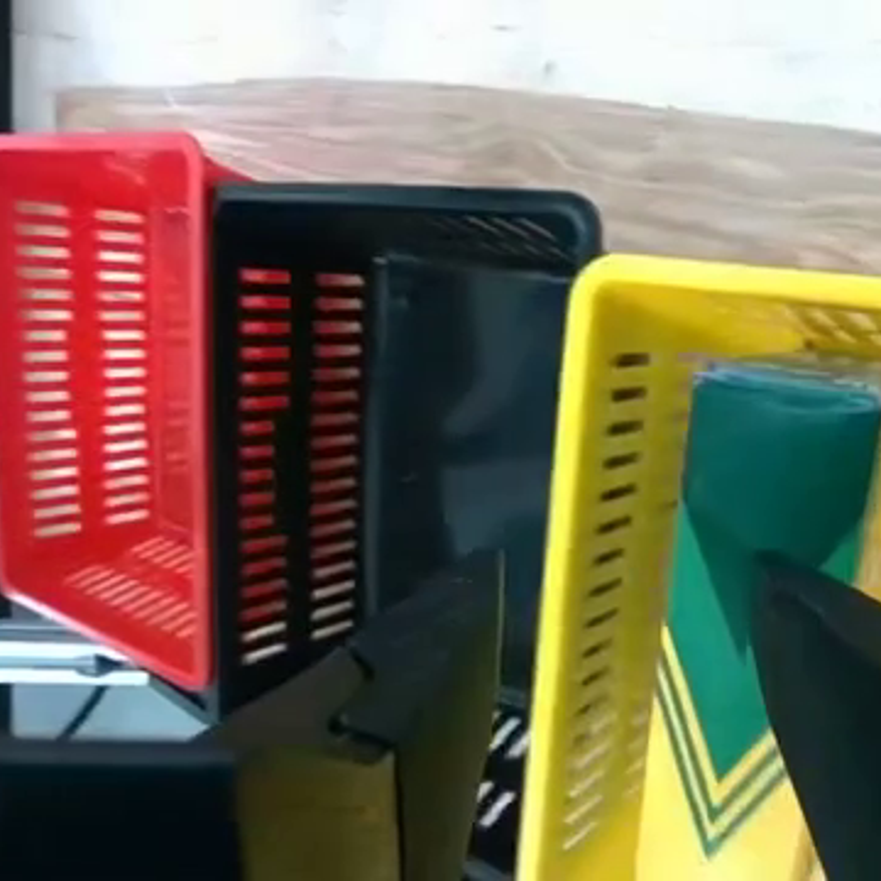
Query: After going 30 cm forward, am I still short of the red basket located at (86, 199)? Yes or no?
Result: no
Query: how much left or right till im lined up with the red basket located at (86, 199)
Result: The horizontal offset in the image from the tool tip to the red basket located at (86, 199) is 16.4 cm to the left.
